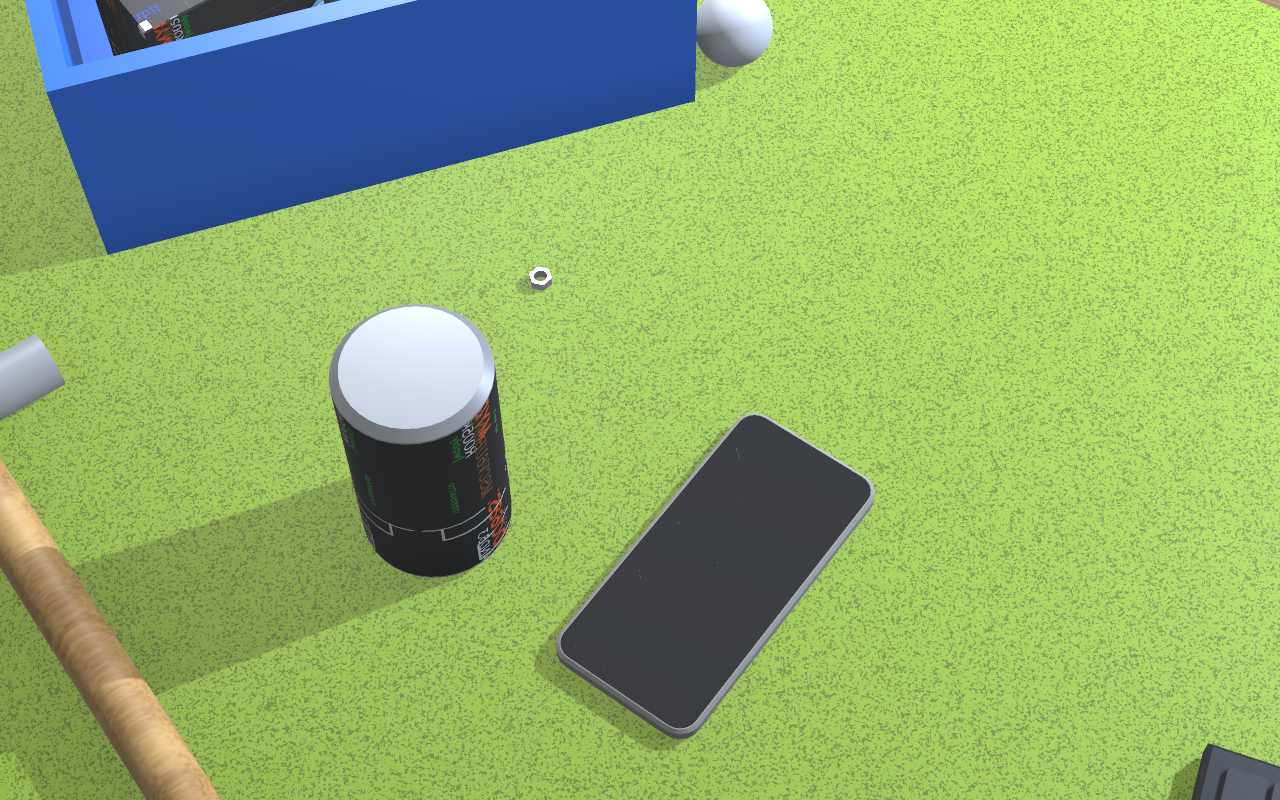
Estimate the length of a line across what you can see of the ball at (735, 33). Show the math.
True size: about 3.7 cm
Edge pixels: (697, 33), (771, 33)
Apparent size = 771 - 697 = 74 px
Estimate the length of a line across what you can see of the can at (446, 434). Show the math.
True size: about 6.4 cm
Edge pixels: (347, 459), (501, 421)
Apparent size = sqrt((501 - 347)^2 + (459 - 421)^2) = 159 px
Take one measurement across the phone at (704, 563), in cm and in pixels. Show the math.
True size: about 7.3 cm
Edge pixels: (652, 522), (781, 622)
Apparent size = sqrt((781 - 652)^2 + (622 - 522)^2) = 163 px
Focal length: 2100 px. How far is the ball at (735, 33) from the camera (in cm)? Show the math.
Depth = focal length * true size / apparent size = 2100 * 3.7 / 74 = 105.0 cm
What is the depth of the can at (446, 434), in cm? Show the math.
Depth = focal length * true size / apparent size = 2100 * 6.4 / 159 = 84.5 cm
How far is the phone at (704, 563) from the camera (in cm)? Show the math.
Depth = focal length * true size / apparent size = 2100 * 7.3 / 163 = 94.0 cm
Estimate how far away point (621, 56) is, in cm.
101.6
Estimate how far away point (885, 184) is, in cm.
103.4
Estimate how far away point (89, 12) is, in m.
1.094
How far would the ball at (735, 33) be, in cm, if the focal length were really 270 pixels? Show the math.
Depth = focal length * true size / apparent size = 270 * 3.7 / 74 = 13.5 cm
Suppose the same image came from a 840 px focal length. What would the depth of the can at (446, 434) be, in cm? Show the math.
Depth = focal length * true size / apparent size = 840 * 6.4 / 159 = 33.8 cm
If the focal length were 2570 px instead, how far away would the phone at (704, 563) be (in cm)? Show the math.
Depth = focal length * true size / apparent size = 2570 * 7.3 / 163 = 115.1 cm
